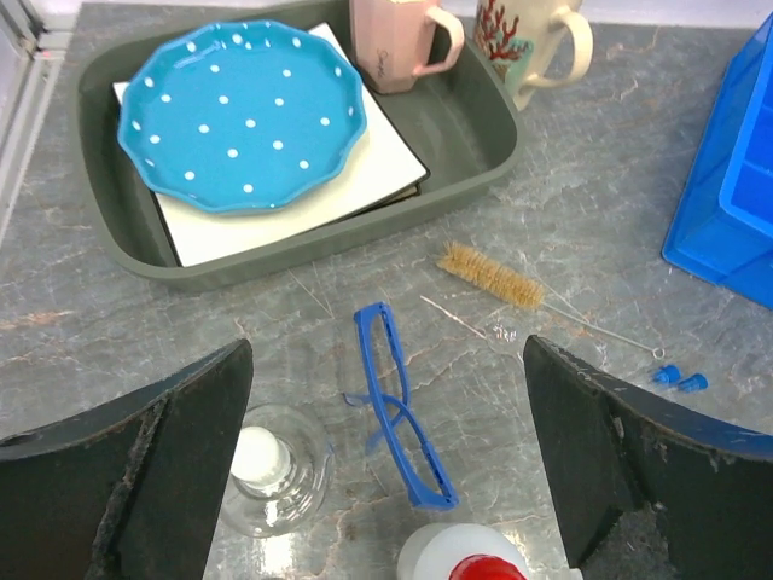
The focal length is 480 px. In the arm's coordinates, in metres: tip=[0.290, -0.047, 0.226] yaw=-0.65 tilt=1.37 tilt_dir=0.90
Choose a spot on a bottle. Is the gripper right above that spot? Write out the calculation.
Bottle: pixel (483, 562)
Spot straight below the gripper: (369, 460)
Offset right in the picture ≈ 0.047 m
Offset up in the picture ≈ -0.061 m
Picture right, in the arm's axes = (cos(yaw), sin(yaw)) = (cos(-0.65), sin(-0.65)) = (0.796, -0.605)
Picture up, in the arm's axes = (-sin(yaw), cos(yaw)) = (0.605, 0.796)
Move = offset right × picture right + offset up × picture up = 0.047 × (0.796, -0.605) + (-0.061) × (0.605, 0.796) = (0.001, -0.077) m
New position = tip + move = (0.290, -0.047) + (0.001, -0.077) = (0.291, -0.124) m
Distance to move = √(0.001² + (-0.077)²) = 0.077 m
Lined up (within 0.02 m)? 0.077 ≥ 0.02, so no
